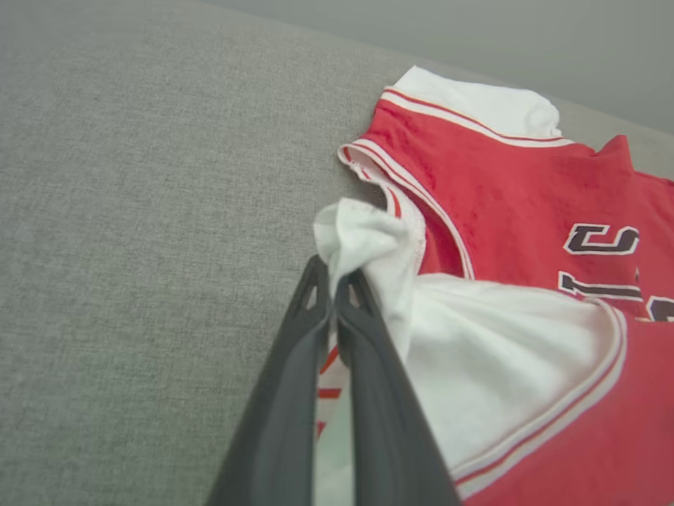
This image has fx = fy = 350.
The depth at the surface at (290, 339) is 73 millimetres.
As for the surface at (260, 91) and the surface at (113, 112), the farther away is the surface at (260, 91).
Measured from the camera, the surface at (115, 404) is 120 millimetres away.
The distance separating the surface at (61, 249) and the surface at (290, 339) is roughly 130 millimetres.
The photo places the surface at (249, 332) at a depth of 144 millimetres.
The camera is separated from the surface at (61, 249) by 140 millimetres.
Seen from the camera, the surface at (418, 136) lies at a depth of 227 millimetres.
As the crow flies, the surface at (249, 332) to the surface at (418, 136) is 165 millimetres.
